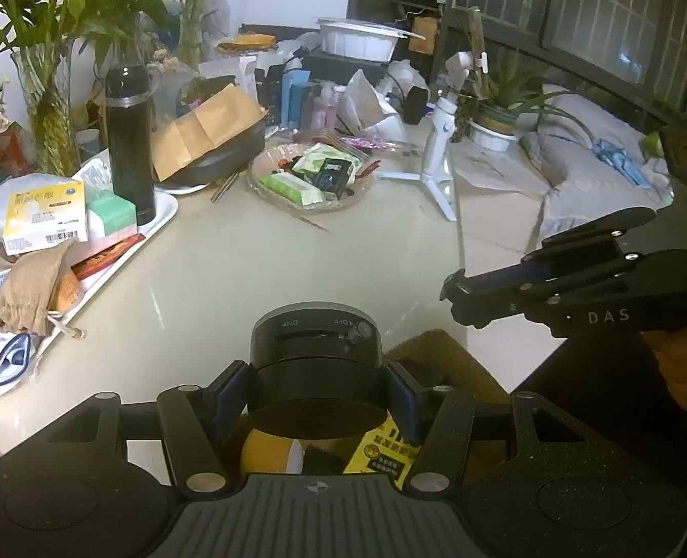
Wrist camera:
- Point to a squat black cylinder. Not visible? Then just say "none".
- <316, 355>
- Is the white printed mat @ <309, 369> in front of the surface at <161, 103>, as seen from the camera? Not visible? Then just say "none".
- none
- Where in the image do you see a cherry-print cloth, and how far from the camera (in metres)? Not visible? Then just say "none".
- none
